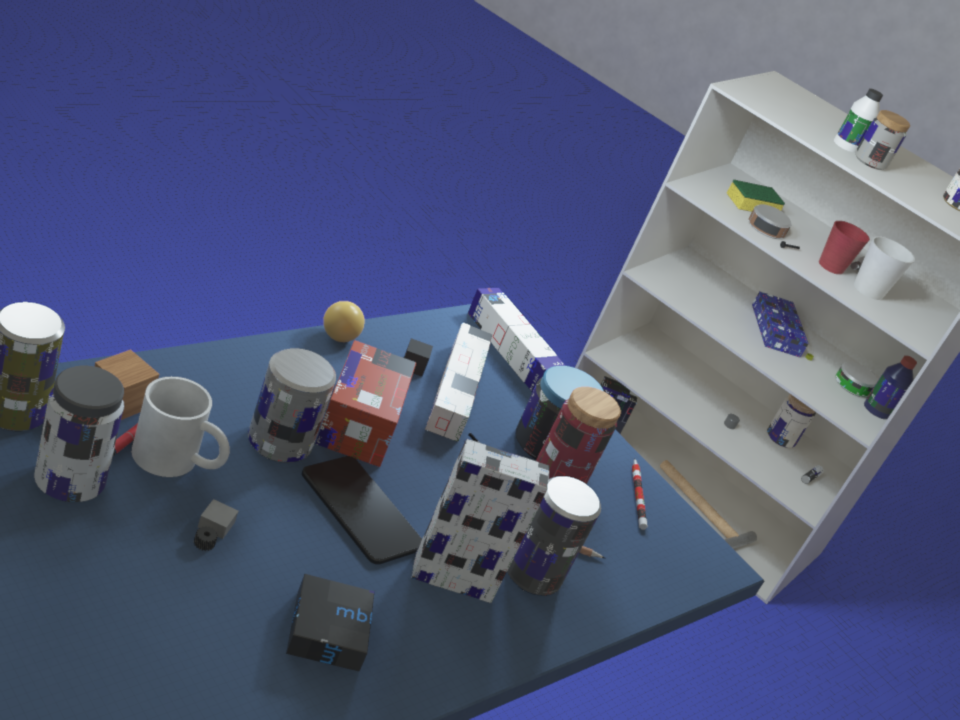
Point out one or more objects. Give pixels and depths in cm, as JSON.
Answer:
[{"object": "block", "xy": [218, 518], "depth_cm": 125.4}, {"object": "jar", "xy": [79, 433], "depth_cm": 117.0}]

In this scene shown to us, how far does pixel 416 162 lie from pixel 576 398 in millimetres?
2589

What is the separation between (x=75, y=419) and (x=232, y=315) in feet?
5.86

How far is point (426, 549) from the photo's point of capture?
1.28 m

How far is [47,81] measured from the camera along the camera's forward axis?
3.53m

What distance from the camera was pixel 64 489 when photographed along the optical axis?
1.21 m

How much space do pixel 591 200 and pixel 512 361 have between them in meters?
2.52

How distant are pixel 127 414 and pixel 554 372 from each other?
20.00 inches

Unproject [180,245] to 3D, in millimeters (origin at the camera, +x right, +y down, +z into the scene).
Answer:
(-744, -285, 3091)

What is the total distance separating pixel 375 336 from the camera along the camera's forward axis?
5.372 feet

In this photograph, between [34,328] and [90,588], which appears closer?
[90,588]

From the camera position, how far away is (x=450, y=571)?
1.29m

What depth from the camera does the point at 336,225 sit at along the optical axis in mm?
3430

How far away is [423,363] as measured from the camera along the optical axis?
1589mm

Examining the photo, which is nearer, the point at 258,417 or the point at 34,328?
the point at 34,328

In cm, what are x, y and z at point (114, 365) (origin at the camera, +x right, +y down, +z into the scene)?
(-39.3, 0.6, 133.8)

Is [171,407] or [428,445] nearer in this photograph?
[171,407]

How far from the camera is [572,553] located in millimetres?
1313
